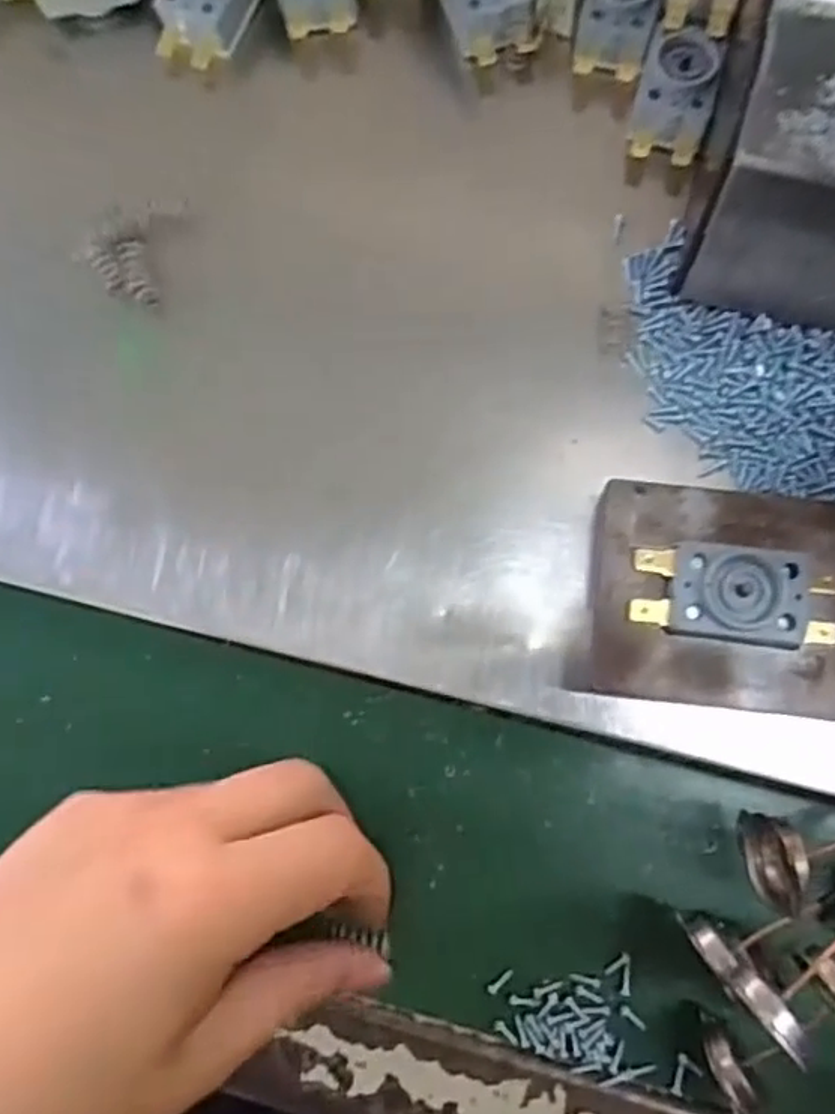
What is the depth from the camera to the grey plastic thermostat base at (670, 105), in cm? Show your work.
Edges: (693, 26), (661, 152)
Physical size parallel to the image plane ≈ 4.6 cm
Size in the image = sqrt((693 - 661)^2 + (152 - 26)^2) = 130 px
Focal length ≈ 870 px
Distance = focal length * physical size / size in the image = 870 * 4.6 / 130 = 30.8 cm
